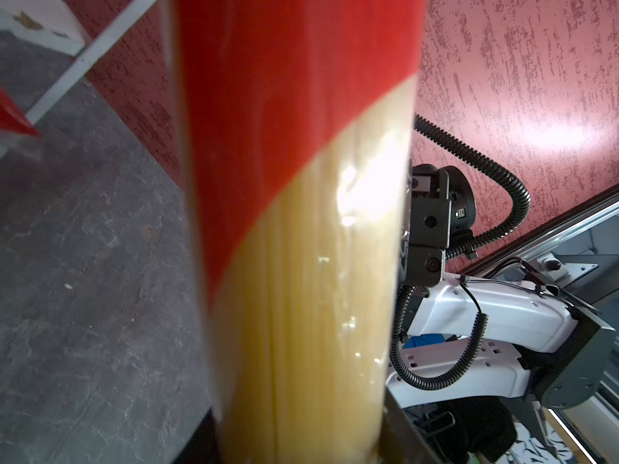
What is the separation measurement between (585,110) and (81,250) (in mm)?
866

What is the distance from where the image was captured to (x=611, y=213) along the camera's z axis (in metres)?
0.598

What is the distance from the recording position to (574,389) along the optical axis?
280 millimetres

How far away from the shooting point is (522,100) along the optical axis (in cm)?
51.8

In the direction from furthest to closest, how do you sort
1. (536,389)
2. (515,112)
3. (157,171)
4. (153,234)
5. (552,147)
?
(552,147) > (515,112) > (157,171) > (153,234) > (536,389)

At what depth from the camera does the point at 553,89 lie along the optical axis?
0.512 meters

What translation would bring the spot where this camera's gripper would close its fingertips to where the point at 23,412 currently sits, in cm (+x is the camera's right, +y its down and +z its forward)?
(-19.0, 6.3, 7.7)

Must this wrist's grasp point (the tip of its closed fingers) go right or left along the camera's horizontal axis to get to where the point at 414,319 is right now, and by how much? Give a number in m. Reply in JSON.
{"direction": "right", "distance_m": 0.097}

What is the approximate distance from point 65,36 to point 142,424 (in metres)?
0.280

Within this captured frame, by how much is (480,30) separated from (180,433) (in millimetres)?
704

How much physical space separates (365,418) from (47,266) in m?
0.296

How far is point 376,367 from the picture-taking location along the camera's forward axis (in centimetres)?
6.0

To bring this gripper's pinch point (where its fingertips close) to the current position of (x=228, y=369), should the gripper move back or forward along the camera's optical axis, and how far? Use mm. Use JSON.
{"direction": "back", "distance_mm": 39}

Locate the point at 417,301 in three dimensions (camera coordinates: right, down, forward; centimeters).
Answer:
(9.5, 5.7, 23.3)

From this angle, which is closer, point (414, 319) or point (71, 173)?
point (414, 319)

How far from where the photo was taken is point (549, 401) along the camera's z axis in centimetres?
28.4

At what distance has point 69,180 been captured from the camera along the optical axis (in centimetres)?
28.4

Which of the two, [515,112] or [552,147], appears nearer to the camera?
[515,112]

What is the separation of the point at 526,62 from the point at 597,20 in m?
0.121

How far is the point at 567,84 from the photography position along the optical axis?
1.676 feet

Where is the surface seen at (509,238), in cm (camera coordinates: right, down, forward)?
(49.0, 1.4, 65.1)

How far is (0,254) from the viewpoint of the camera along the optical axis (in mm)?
201

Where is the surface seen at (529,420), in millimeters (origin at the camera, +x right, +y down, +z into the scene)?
(243, 195, 296)

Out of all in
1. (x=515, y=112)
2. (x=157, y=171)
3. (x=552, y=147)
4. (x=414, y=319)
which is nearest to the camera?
(x=414, y=319)

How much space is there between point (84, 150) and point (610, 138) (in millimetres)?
955

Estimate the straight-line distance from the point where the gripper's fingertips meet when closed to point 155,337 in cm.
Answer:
26.0

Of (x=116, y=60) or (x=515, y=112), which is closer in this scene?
(x=116, y=60)
